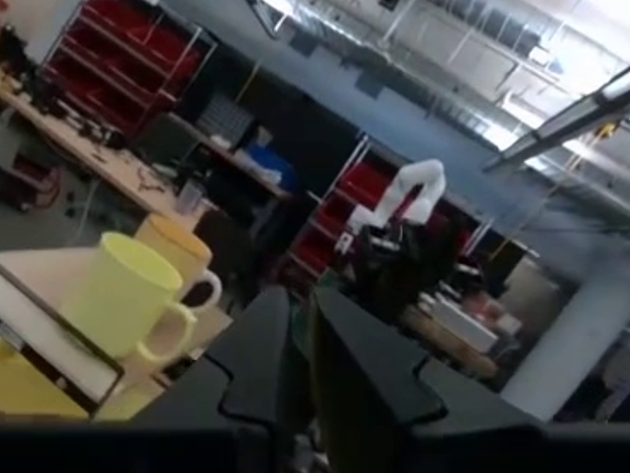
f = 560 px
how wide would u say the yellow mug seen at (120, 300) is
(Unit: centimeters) about 11.0 cm
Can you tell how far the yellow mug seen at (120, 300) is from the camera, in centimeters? about 48.0 cm
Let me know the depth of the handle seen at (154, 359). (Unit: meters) about 0.508 m
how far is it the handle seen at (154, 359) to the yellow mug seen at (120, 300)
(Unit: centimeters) about 6.8 cm
